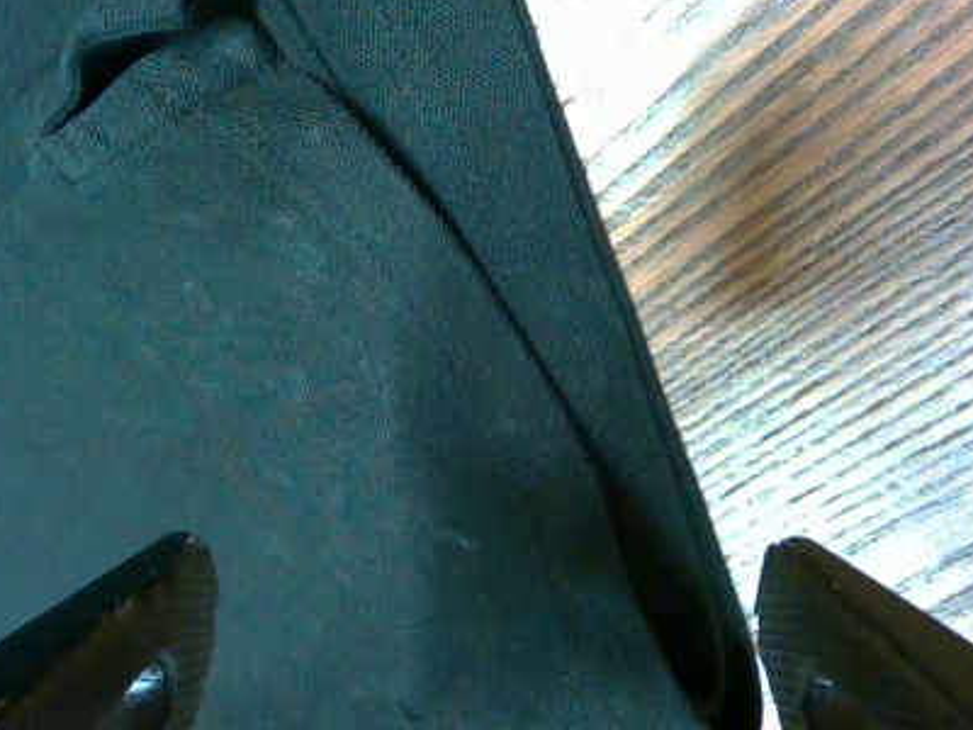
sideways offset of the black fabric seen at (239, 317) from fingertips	48 mm left
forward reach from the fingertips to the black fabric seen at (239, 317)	65 mm
